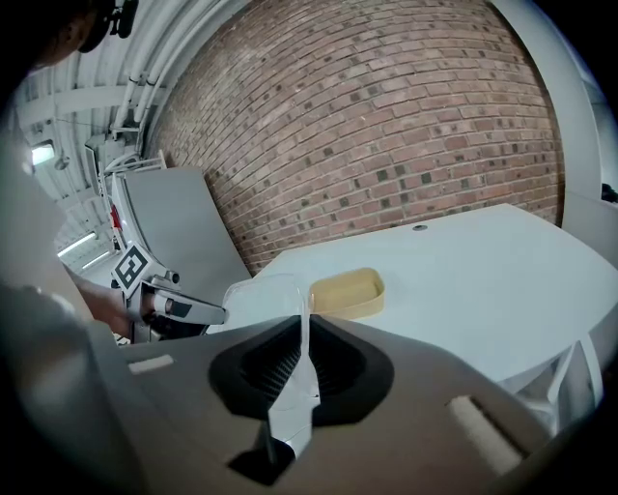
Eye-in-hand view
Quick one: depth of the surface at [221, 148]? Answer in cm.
Approximately 75.9 cm.

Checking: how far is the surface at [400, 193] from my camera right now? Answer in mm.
Roughly 541 mm from the viewpoint.

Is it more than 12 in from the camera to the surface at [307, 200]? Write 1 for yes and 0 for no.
1

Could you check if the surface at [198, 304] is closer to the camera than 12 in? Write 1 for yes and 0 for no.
1

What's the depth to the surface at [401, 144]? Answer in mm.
I'd estimate 459 mm.

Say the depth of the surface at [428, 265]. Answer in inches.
12.3 in from the camera.

